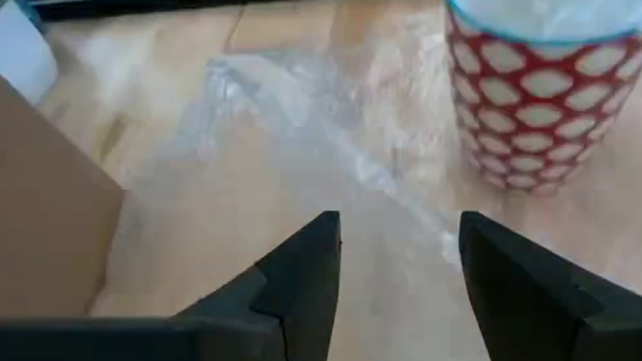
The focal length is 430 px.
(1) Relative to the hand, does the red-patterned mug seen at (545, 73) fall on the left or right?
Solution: right
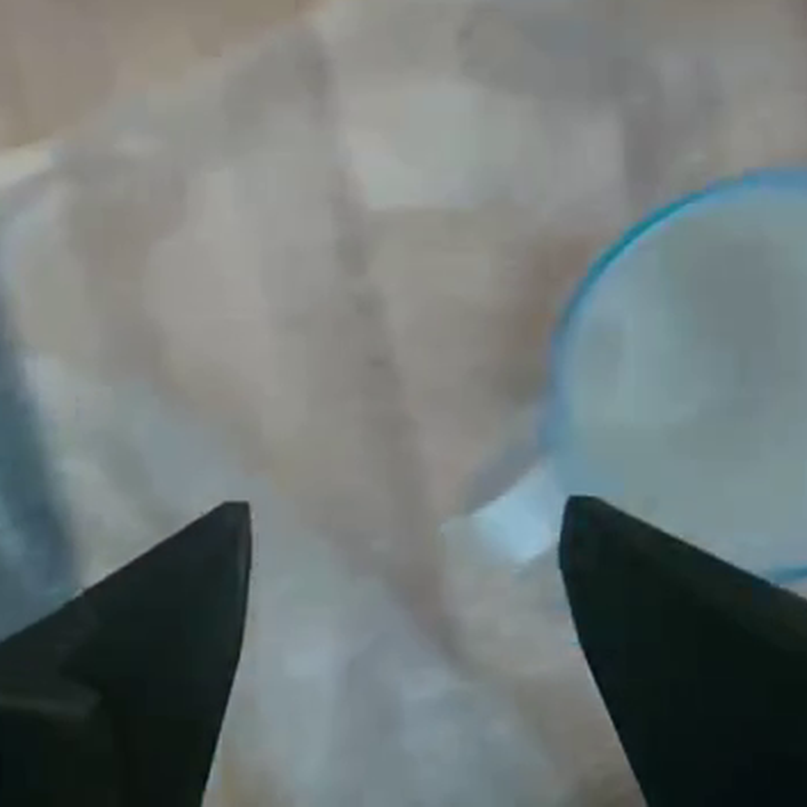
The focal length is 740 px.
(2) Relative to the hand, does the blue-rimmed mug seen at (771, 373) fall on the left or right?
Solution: right
